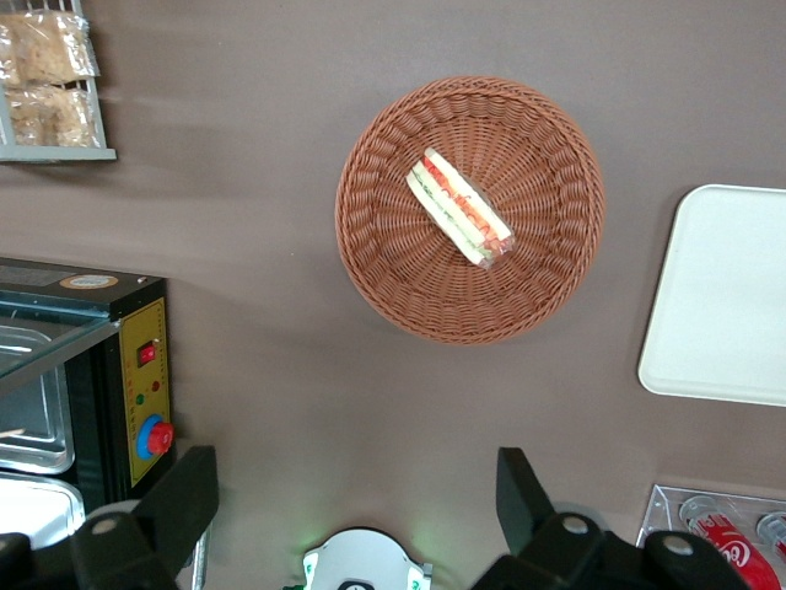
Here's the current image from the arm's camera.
> If I'm setting the sandwich down, will it need less room than the basket at column 394, row 258?
Yes
> When carrying the basket at column 394, row 258 past obstacles, does the arm need less clearance than with the sandwich?
No
> If you read the photo like a line of English text, does the tray at column 723, row 296 come after or before the middle?
After
